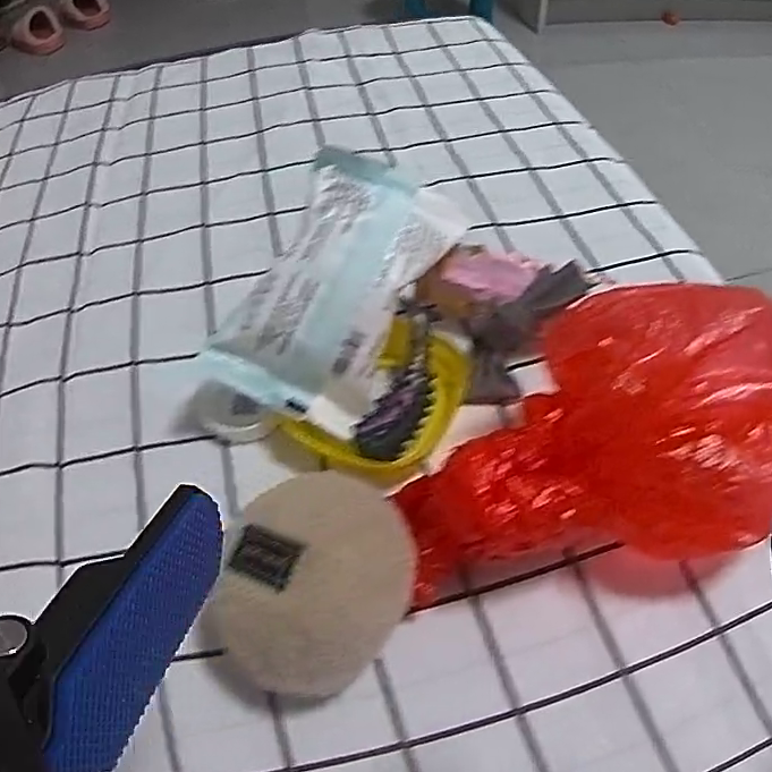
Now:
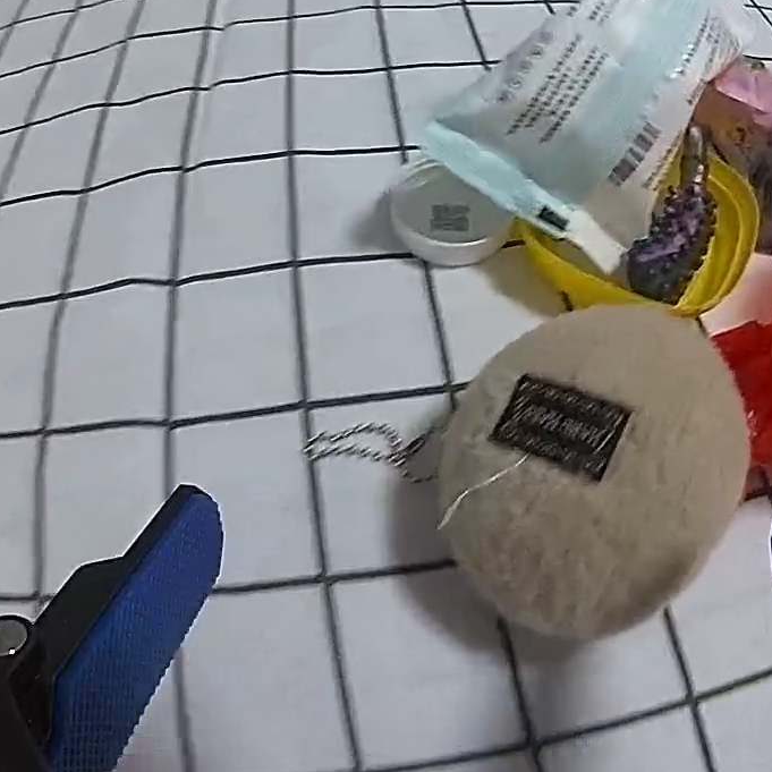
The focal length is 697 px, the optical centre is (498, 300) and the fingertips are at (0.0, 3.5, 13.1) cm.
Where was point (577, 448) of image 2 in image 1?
[271, 570]
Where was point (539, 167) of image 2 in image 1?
[282, 371]
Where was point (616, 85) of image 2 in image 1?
[327, 305]
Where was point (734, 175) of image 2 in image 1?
[452, 348]
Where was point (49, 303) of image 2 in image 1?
out of view
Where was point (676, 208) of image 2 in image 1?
[395, 385]
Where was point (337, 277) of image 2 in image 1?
[164, 456]
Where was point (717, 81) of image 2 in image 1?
[434, 273]
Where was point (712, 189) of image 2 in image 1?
[433, 363]
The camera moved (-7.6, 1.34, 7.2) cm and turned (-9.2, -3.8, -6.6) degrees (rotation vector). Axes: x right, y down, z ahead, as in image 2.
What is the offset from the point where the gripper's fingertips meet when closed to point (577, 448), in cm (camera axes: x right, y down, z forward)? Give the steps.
In image 1: (271, 570)
Lens distortion: too large to triangulate
Estimated depth ~ 12.9 cm
Right of the camera = (x - centre x) * depth / focal length = (577 - 498) * 12.9 / 697 = 1.5 cm
Down from the camera = (y - centre y) * depth / focal length = (448 - 300) * 12.9 / 697 = 2.7 cm
From the fingertips = (right, down, depth) - fingertips = (1.5, 2.7, 12.9) - (0.0, 3.5, 13.1) = (1.5, -0.8, -0.2) cm
Between the fingers? yes
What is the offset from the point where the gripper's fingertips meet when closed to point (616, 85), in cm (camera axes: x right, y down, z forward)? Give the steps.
In image 1: (327, 305)
Lens distortion: small
Corrected for the turn = (327, 305) rotated by (9.2, 3.8, 6.6) degrees = (380, 176)
Parallax in x = 380 - 616 = -236 px
Pixels from centre = 380 - 498 = -118 px
Depth = (focal length * move right - pixels from centre * move ahead) / parallax = (697 * (-7.6) - (-118) * 7.2) / (-236) = (-5297.2 - (-849.6)) / (-236) = -4447.6 / (-236) = 18.8 cm
Right of the camera ~ 3.3 cm
Down from the camera ~ -6.1 cm
From the fingertips = (right, down, depth) - fingertips = (3.3, -6.1, 18.8) - (0.0, 3.5, 13.1) = (3.3, -9.6, 5.7) cm
Between the fingers? no
